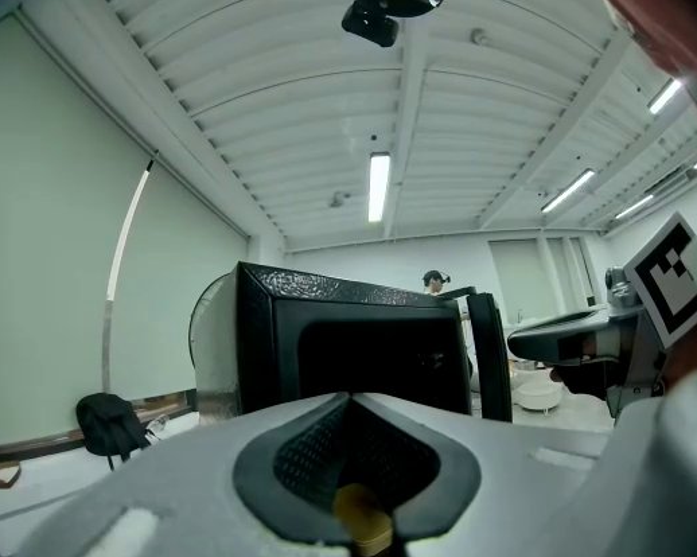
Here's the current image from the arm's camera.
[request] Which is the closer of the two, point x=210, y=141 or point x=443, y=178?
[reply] Point x=210, y=141.
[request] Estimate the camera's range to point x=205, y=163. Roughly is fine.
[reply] 1.6 m.
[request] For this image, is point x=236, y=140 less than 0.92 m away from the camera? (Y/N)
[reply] N.
